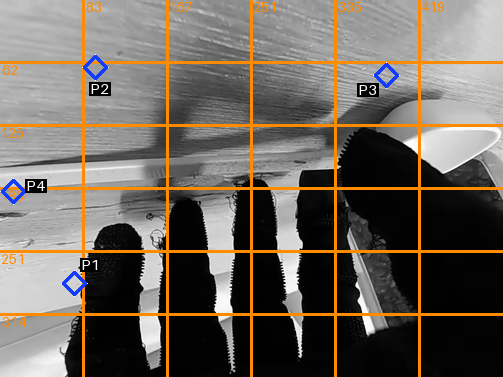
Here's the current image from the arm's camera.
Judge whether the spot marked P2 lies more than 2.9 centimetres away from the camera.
yes
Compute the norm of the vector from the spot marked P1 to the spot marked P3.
29.1 centimetres
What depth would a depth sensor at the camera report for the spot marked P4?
9.8 centimetres
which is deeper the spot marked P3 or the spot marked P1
the spot marked P1
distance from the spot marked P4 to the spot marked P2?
6.5 centimetres
